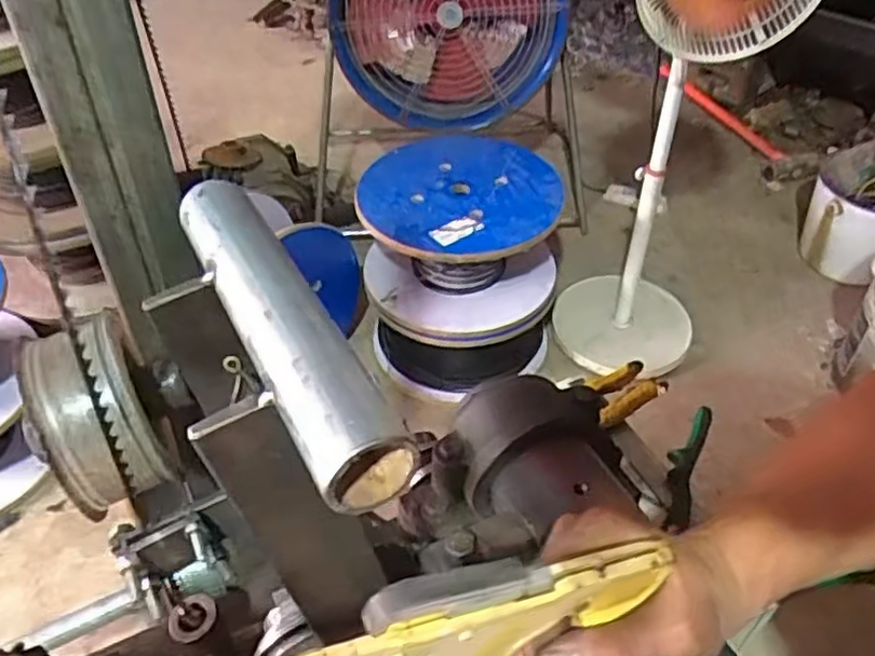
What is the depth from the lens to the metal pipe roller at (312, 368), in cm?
28.1
